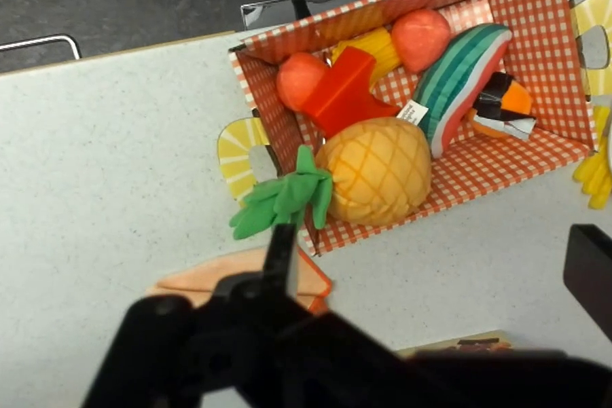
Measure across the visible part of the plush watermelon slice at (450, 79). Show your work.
Physical size ≈ 4.8 cm
Opposite edges: (430, 67), (476, 95)
Size in the image = √((476 − 430)² + (95 − 67)²) = 54 px
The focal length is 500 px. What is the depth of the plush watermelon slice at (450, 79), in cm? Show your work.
Distance = focal length × physical size / size in the image = 500 × 4.8 / 54 = 44.4 cm
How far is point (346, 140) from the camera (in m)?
0.373
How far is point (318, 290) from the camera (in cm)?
51.2
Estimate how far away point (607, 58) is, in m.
0.398
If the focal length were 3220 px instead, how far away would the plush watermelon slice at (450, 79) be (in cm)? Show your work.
Distance = focal length × physical size / size in the image = 3220 × 4.8 / 54 = 286.2 cm
